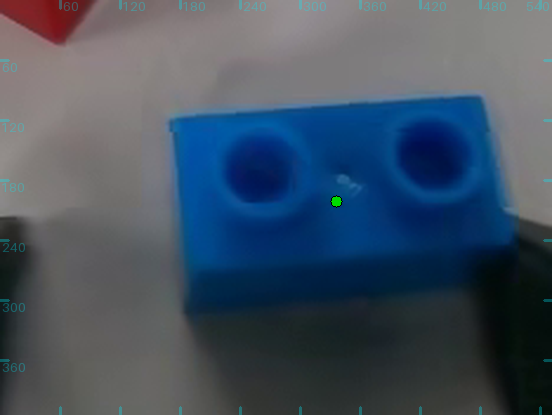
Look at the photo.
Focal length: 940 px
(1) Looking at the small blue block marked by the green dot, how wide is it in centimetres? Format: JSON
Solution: {"result_cm": 2.1}
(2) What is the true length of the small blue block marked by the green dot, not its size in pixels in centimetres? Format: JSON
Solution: {"result_cm": 3.3}
